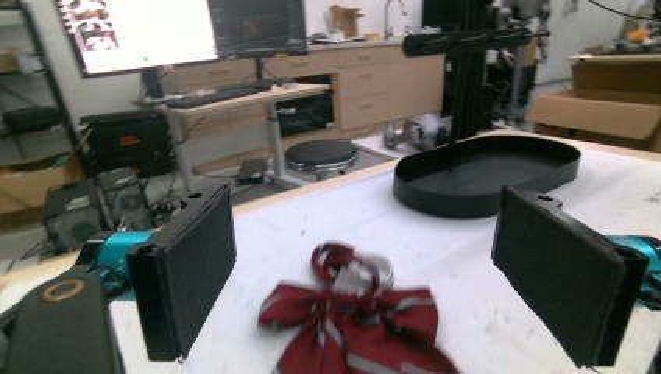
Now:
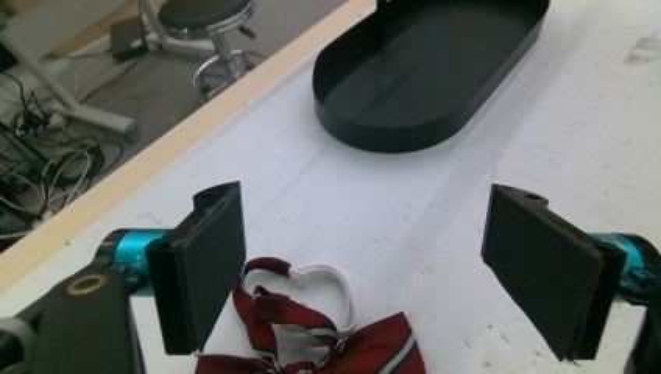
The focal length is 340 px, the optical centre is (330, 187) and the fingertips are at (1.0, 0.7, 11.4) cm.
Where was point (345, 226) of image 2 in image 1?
[399, 245]
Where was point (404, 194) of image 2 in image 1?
[447, 238]
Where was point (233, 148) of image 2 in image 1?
[328, 200]
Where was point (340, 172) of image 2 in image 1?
[403, 221]
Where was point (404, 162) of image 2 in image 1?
[451, 223]
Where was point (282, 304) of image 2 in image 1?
[348, 261]
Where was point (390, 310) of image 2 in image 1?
[420, 285]
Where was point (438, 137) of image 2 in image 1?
[480, 214]
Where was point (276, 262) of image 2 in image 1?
[346, 245]
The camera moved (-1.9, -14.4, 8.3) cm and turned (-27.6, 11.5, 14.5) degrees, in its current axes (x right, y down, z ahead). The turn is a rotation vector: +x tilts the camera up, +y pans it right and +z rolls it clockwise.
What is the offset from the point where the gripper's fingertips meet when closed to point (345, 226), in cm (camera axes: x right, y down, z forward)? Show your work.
In image 1: (399, 245)
Lens distortion: small
With the camera's turn undone = (399, 245) rotated by (27.6, -11.5, -14.5) degrees = (322, 68)
Disparity in y = 68 - 226 = -158 px
Pixels from centre = 68 - 187 = -119 px
Depth = (focal length × move down - pixels from centre × move ahead) / disparity = (340 × (-14.4) - (-119) × 8.3) / (-158) = (-4896 - (-987.7)) / (-158) = -3908.3 / (-158) = 24.7 cm
Right of the camera = (x - centre x) × depth / focal length = (345 - 330) × 24.7 / 340 = 1.1 cm
Down from the camera = (y - centre y) × depth / focal length = (226 - 187) × 24.7 / 340 = 2.8 cm
From the fingertips = (right, down, depth) - fingertips = (1.1, 2.8, 24.7) - (1.0, 0.7, 11.4) = (0.1, 2.1, 13.3) cm
Would the fingertips close on that exact spot? no
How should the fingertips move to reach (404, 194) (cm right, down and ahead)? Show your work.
In image 1: (447, 238)
Lens distortion: small
With the camera's turn undone = (447, 238) rotated by (27.6, -11.5, -14.5) degrees = (367, 49)
Disparity in y = 49 - 194 = -145 px
Pixels from centre = 49 - 187 = -138 px
Depth = (focal length × move down - pixels from centre × move ahead) / disparity = (340 × (-14.4) - (-138) × 8.3) / (-145) = (-4896 - (-1145.4)) / (-145) = -3750.6 / (-145) = 25.9 cm
Right of the camera = (x - centre x) × depth / focal length = (404 - 330) × 25.9 / 340 = 5.6 cm
Down from the camera = (y - centre y) × depth / focal length = (194 - 187) × 25.9 / 340 = 0.5 cm
From the fingertips = (right, down, depth) - fingertips = (5.6, 0.5, 25.9) - (1.0, 0.7, 11.4) = (4.6, -0.2, 14.5) cm
Would the fingertips close on that exact spot? no
